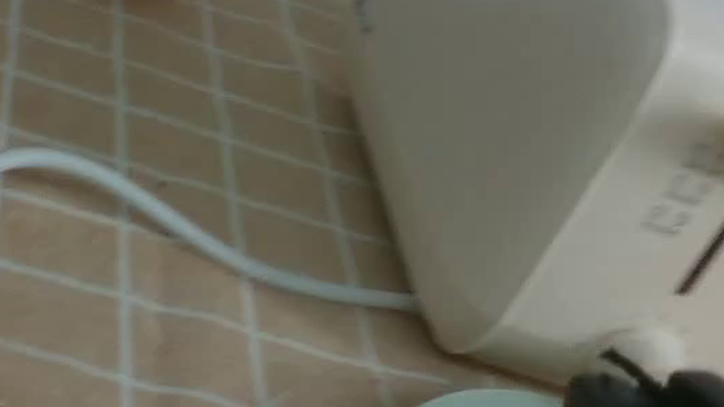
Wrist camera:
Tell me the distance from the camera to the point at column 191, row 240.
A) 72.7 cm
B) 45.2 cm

B

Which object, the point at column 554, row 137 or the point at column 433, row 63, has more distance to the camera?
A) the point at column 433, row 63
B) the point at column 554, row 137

A

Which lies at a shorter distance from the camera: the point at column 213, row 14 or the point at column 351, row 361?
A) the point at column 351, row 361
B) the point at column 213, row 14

A

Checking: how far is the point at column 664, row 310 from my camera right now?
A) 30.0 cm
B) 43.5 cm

B

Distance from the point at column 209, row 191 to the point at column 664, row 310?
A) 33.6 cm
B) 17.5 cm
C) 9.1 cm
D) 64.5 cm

B

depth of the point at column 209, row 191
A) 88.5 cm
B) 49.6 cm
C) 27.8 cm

B

